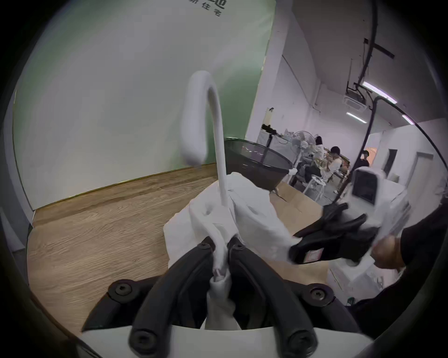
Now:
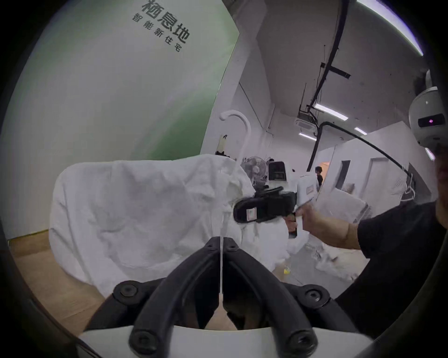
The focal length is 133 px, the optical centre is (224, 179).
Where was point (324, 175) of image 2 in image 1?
[370, 162]
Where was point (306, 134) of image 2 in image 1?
[354, 114]
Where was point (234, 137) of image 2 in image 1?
[280, 111]
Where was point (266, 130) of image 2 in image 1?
[312, 106]
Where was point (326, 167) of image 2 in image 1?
[373, 153]
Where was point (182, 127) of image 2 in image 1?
[232, 90]
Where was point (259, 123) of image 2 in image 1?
[306, 98]
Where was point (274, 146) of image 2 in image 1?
[322, 124]
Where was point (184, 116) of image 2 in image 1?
[233, 79]
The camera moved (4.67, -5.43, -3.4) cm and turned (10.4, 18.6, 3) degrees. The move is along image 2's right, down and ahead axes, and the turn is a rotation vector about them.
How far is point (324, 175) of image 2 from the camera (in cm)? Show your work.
Match in image 1: (370, 162)
Lens distortion: too large to triangulate
Depth by eye ~ 477.3 cm
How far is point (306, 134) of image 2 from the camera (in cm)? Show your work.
Match in image 1: (354, 114)
Lens distortion: too large to triangulate
Depth by eye ~ 614.8 cm
